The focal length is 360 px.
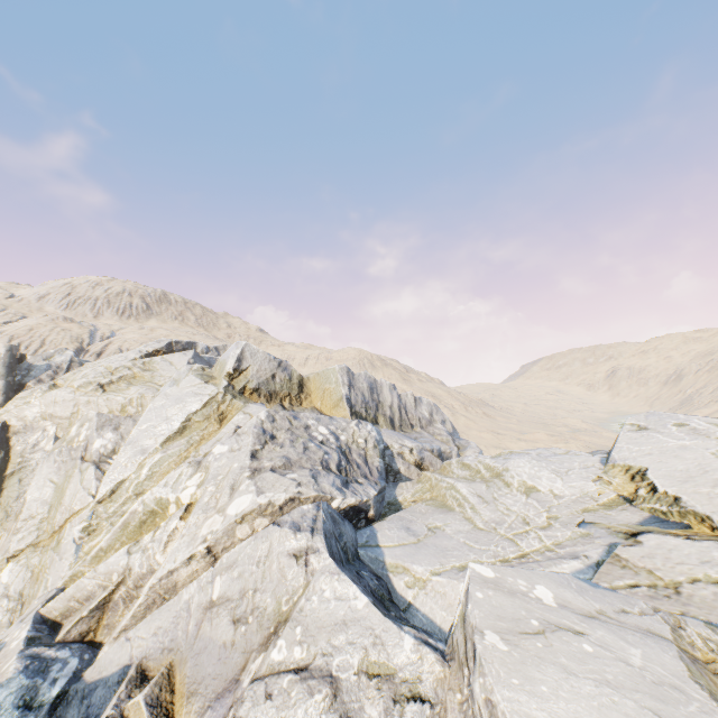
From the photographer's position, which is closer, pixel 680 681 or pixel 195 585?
pixel 680 681

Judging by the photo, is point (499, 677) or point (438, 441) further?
point (438, 441)

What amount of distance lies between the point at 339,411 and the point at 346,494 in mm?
10434

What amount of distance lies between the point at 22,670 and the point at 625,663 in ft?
35.7

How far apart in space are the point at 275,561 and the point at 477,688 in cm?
459

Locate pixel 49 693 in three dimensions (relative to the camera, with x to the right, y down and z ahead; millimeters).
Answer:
(-6282, 6807, 7297)

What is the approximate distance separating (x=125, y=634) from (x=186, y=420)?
1154 centimetres

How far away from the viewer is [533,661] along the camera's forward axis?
162 inches

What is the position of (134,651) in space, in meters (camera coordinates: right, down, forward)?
(-4.79, 6.22, 7.64)

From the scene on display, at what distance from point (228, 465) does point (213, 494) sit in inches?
45.0

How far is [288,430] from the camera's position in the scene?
13.8 meters

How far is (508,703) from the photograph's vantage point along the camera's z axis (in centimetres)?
379

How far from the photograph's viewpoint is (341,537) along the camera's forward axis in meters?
9.35

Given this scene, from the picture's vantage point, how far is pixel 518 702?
3.79 m

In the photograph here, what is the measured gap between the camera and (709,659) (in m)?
4.48

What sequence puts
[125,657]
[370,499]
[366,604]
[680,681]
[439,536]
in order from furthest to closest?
1. [370,499]
2. [439,536]
3. [125,657]
4. [366,604]
5. [680,681]

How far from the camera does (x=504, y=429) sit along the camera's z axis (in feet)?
185

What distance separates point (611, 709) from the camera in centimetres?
366

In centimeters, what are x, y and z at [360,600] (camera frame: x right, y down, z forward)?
(3, 412, 611)

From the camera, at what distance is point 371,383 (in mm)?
24625

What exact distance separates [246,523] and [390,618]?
4.81 meters

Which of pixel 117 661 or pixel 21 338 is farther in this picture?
pixel 21 338

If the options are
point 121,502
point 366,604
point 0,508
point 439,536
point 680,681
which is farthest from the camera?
point 0,508
